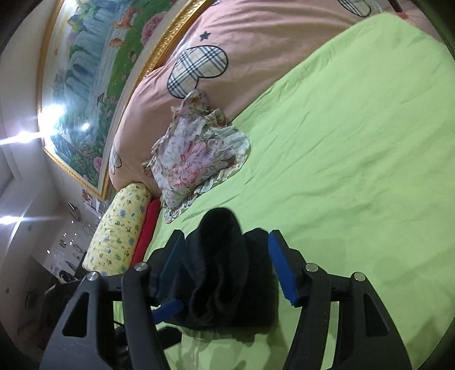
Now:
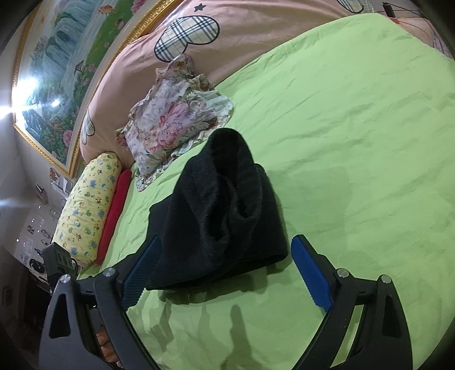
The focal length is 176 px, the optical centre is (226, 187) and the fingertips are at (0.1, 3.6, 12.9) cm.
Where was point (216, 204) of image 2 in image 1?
[202, 288]
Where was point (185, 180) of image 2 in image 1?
[184, 256]
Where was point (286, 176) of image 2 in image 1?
[289, 241]
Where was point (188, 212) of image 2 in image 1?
[188, 280]
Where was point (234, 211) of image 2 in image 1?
[216, 296]
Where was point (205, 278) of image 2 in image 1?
[207, 327]
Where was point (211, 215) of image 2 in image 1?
[196, 297]
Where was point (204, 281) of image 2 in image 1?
[208, 328]
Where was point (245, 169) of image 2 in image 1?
[236, 250]
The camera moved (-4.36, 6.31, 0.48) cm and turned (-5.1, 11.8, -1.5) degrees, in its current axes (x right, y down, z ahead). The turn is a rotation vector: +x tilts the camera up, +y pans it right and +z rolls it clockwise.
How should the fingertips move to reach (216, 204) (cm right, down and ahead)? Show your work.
In image 1: (202, 288)
Lens distortion: too large to triangulate
Depth by eye ≈ 13.2 cm
Right of the camera = (x − centre x) × depth / focal length = (216 − 226) × 13.2 / 176 = -0.8 cm
Down from the camera = (y − centre y) × depth / focal length = (204 − 187) × 13.2 / 176 = 1.3 cm
Offset = (right, down, depth) − fingertips = (-0.8, 1.3, 13.2) − (0.1, 3.6, 12.9) = (-0.9, -2.3, 0.3) cm
Between the fingers? no
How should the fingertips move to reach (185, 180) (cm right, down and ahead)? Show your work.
In image 1: (184, 256)
Lens distortion: too large to triangulate
Depth by eye ≈ 16.3 cm
Right of the camera ≈ -3.8 cm
Down from the camera ≈ -0.8 cm
Offset = (right, down, depth) − fingertips = (-3.8, -0.8, 16.3) − (0.1, 3.6, 12.9) = (-3.9, -4.4, 3.4) cm
Between the fingers? no
